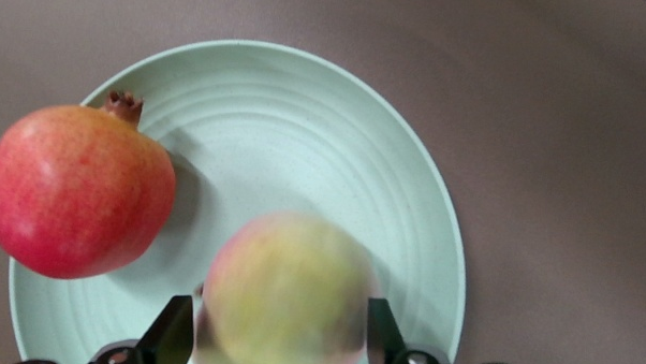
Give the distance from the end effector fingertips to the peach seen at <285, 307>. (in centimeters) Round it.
Something like 3cm.
